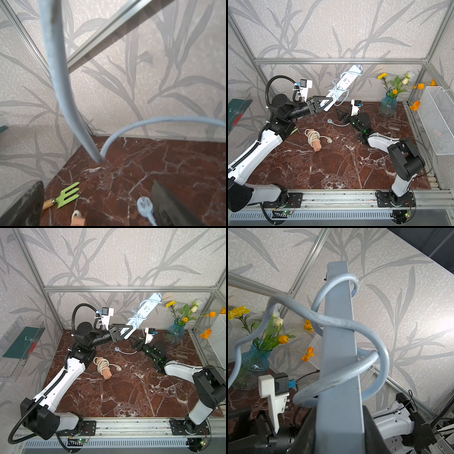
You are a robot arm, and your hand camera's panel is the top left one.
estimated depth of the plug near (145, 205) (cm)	32.0
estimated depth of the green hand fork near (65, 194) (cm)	46.8
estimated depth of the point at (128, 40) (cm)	38.5
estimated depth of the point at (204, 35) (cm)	30.7
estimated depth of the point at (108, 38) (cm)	41.0
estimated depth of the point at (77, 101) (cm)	70.1
